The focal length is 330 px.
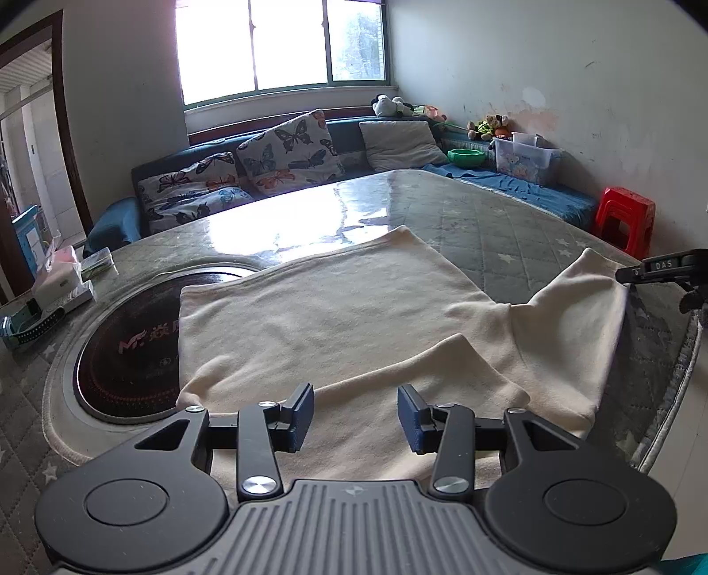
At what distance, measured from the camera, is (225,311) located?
30.9 cm

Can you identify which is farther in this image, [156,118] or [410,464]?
[156,118]

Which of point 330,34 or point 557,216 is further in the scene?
point 330,34

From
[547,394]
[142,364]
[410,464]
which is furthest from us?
[142,364]

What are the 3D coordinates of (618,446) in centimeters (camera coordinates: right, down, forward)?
(18.0, 9.3, 15.6)

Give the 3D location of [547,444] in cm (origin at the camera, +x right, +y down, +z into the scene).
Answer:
(5.4, 3.8, 7.6)

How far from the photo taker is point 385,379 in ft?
0.725

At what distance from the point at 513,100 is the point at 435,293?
7.747ft

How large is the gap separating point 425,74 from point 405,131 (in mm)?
911

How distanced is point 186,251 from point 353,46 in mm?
3183

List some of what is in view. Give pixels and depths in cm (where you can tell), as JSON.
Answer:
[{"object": "hotplate", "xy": [128, 345], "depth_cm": 28.2}, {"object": "wide window", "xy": [283, 44]}, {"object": "green bowl", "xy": [466, 156], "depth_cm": 196.5}, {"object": "wooden-framed doorway", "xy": [26, 132]}, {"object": "clear storage box", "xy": [526, 159]}]

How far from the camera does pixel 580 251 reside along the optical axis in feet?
1.245

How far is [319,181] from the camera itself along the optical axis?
1.914 m

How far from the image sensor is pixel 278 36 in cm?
207.1

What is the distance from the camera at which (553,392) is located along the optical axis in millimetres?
193

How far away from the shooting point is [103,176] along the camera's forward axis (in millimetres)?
1465

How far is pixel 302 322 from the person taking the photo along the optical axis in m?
0.285

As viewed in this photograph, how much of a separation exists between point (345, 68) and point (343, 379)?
3319 mm
